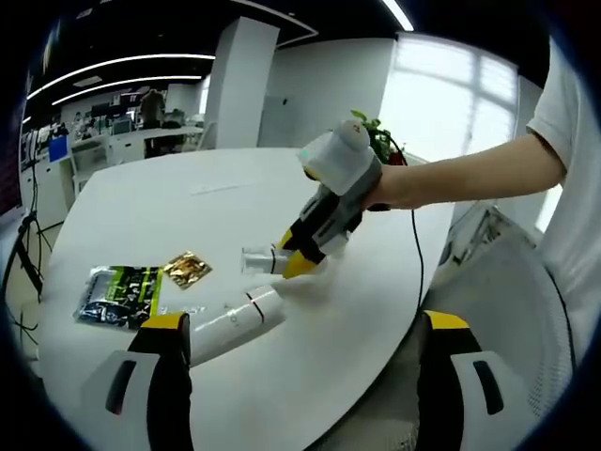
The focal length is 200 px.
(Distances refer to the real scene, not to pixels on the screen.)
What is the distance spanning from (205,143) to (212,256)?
1.768 meters

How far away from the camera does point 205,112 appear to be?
8.359 feet

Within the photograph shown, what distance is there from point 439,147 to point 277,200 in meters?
2.341

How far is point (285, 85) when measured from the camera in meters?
3.032

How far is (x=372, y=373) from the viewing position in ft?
0.601

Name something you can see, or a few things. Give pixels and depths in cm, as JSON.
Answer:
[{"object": "gold sachet", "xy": [188, 270], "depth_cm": 27.2}, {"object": "white tube", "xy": [235, 324], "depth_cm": 19.4}]

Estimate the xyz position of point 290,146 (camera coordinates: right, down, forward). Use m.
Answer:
(-0.255, -1.416, 3.350)

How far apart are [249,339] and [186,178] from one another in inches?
23.44

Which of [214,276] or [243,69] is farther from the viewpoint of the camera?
[243,69]

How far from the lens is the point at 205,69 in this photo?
385.1 cm

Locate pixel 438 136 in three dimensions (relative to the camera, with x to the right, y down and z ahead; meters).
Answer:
(1.619, -1.083, 1.851)

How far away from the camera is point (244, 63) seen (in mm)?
2075

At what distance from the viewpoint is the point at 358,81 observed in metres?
2.224

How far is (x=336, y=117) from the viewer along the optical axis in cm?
264.6

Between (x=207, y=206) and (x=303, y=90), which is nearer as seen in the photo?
(x=207, y=206)

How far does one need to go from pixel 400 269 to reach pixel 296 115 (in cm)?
338.4

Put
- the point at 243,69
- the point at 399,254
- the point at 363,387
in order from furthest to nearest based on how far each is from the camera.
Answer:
the point at 243,69 → the point at 399,254 → the point at 363,387

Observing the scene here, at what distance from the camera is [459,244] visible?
188.0 cm
